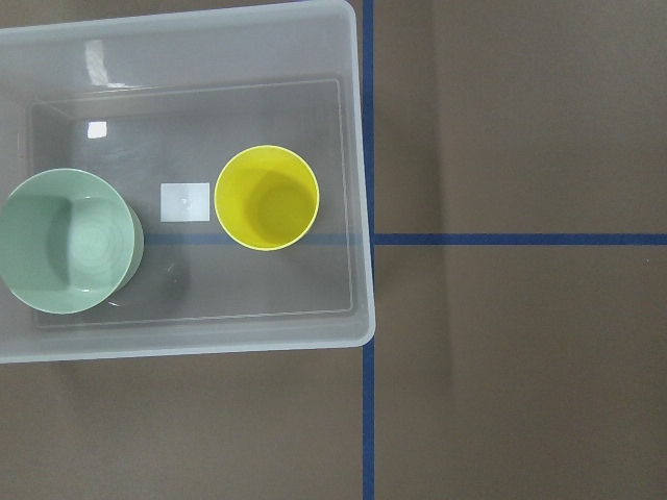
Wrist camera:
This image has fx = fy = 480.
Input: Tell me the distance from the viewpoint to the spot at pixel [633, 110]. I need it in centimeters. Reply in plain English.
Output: Close to 42.0 cm.
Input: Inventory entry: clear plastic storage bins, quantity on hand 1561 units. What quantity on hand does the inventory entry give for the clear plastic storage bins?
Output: The entry gives a quantity on hand of 1561 units.
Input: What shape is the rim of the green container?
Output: The rim of the green container is round.
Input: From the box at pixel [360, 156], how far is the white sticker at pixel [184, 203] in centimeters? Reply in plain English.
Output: About 18.5 cm.
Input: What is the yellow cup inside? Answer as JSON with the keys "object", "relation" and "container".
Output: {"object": "yellow cup", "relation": "in", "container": "clear plastic bin"}
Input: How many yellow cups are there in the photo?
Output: There is one yellow cup.
